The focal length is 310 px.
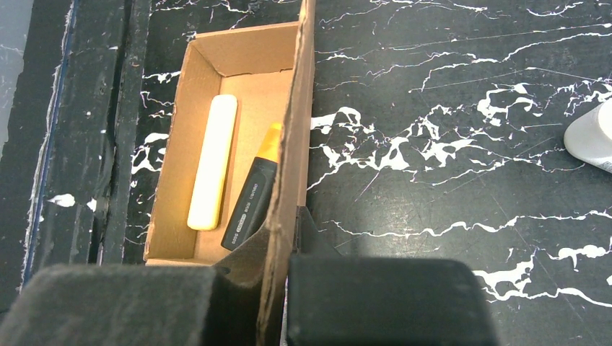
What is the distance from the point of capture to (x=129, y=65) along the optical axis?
32.6 centimetres

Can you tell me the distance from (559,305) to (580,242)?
46 millimetres

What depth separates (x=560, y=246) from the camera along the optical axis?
8.54 inches

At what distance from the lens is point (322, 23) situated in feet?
0.954

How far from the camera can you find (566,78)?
0.788ft

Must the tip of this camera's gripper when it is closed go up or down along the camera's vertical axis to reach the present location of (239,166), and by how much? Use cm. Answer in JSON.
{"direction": "up", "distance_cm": 2.6}

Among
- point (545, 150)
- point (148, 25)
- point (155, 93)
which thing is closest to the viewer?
point (545, 150)

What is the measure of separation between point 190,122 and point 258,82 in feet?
0.240

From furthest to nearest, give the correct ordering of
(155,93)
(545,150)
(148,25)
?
(148,25)
(155,93)
(545,150)

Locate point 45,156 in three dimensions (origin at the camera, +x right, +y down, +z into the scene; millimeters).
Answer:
(-267, -21, 316)

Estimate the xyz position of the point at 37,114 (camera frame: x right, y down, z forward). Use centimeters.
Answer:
(-28.6, -6.6, 32.9)

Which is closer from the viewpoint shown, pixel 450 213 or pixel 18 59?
pixel 450 213

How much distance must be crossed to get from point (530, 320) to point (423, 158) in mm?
133

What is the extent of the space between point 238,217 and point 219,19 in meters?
0.209

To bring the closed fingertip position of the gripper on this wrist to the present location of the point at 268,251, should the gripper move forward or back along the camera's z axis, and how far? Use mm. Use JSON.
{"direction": "back", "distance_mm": 62}

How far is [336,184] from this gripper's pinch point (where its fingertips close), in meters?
0.112

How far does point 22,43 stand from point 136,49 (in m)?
0.149

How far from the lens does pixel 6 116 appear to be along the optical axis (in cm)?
33.6

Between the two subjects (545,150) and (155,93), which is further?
(155,93)

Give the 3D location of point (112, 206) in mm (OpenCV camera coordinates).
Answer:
(-184, 29, 295)

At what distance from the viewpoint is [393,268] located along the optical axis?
1.30 inches

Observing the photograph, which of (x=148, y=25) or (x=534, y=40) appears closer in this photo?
(x=534, y=40)

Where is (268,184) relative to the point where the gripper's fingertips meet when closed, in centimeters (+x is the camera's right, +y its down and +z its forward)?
(-2.1, -1.1, 9.2)

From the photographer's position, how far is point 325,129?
0.268 m

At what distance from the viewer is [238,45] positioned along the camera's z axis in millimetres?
256

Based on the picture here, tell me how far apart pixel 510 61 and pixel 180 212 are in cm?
28.7

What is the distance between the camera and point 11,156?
1.059ft
